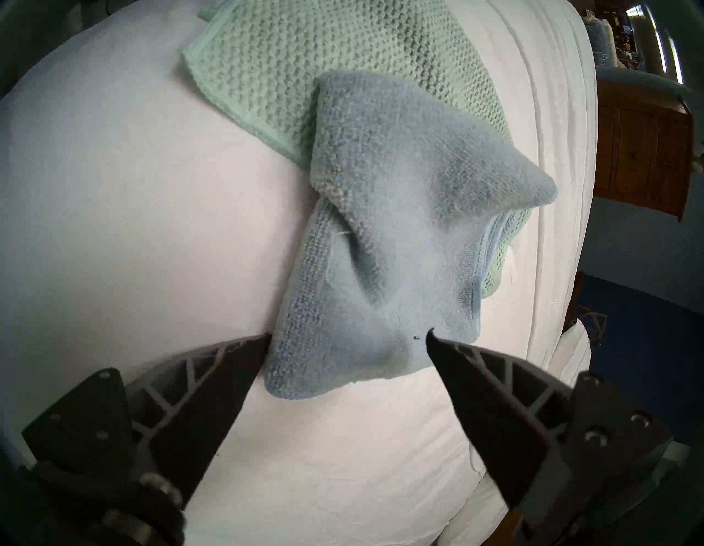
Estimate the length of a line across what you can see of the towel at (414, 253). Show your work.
Physical size ≈ 13.5 cm
Edge pixels: (391, 377), (444, 103)
Size in the image = √((444 - 391)² + (377 - 103)²) = 279 px
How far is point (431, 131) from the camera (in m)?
0.105
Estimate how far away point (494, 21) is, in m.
0.191
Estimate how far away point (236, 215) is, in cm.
9.5
